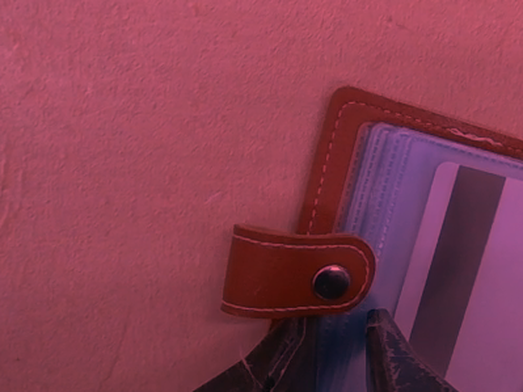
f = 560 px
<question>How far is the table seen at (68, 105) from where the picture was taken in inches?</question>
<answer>5.6 in or so.</answer>
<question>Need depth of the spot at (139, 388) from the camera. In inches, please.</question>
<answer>Approximately 6.0 in.</answer>
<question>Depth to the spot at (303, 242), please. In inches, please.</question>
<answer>Depth: 5.5 in.</answer>
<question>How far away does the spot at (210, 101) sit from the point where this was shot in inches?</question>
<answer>It's roughly 5.7 in from the lens.</answer>
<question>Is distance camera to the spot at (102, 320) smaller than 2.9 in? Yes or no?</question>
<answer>no</answer>
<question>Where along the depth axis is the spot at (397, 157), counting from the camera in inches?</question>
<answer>The spot at (397, 157) sits about 5.7 in away.</answer>
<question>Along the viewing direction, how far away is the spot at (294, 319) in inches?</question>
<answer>Somewhere near 5.2 in.</answer>
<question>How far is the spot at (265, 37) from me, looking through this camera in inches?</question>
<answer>Roughly 5.6 in.</answer>
